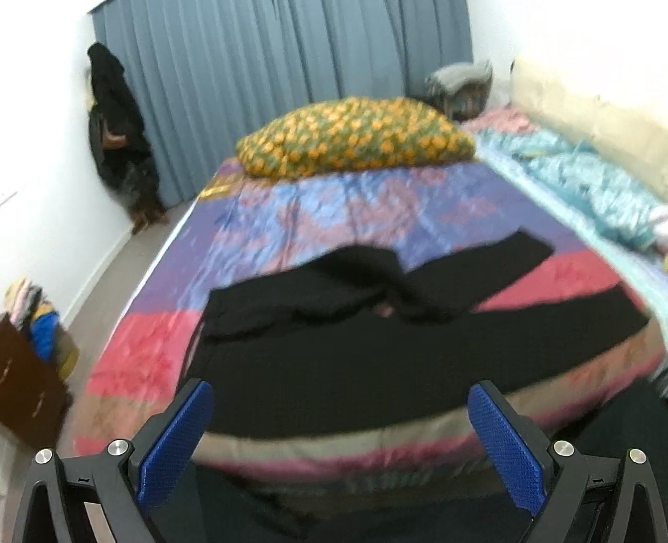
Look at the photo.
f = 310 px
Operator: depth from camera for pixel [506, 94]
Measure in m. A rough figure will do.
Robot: Maybe 1.76 metres.
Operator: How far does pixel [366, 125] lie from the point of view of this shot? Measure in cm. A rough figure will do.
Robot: It's about 112 centimetres away.
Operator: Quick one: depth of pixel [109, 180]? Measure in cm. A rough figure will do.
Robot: About 195 centimetres from the camera.
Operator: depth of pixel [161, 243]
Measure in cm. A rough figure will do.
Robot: 206 centimetres from the camera.
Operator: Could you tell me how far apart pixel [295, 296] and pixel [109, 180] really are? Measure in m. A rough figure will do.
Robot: Around 2.37 metres, point to point.
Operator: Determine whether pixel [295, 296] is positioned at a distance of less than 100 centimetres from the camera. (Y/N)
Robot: Y.
